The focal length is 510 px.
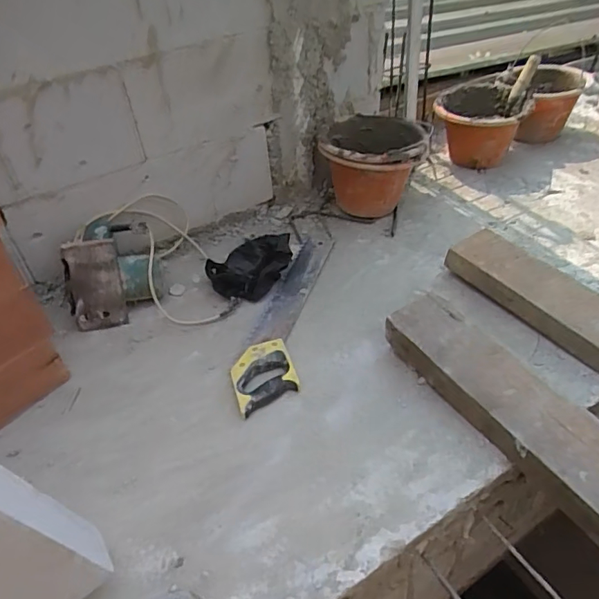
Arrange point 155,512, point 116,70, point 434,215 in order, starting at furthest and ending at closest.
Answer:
point 434,215, point 116,70, point 155,512

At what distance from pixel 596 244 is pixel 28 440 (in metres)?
1.200

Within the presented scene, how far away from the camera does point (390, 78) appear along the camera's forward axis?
1.423m

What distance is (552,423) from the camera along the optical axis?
0.715m

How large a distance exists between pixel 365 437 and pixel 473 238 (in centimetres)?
48.9

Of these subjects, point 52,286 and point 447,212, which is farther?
point 447,212

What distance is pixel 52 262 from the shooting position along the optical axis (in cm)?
108.6

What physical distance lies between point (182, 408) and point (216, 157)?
0.619 metres

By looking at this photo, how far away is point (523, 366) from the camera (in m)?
0.782

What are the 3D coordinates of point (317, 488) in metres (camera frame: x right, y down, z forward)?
(0.027, 0.277, 0.746)

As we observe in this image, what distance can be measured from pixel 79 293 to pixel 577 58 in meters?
1.740

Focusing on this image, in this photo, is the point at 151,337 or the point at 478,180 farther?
the point at 478,180

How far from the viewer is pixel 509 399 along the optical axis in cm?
75.0

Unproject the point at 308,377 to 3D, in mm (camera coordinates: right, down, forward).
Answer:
(17, 138, 902)

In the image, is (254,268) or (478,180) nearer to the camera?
(254,268)

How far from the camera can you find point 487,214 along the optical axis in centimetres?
126.6

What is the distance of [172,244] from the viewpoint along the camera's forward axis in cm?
122.6

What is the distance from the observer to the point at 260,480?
764 mm

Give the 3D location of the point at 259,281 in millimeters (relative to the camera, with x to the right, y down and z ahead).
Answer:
(-88, -40, 1112)

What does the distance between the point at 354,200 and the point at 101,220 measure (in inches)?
23.28

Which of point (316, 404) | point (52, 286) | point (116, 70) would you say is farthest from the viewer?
point (52, 286)

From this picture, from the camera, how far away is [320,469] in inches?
30.44

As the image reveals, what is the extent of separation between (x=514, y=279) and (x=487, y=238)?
103 millimetres
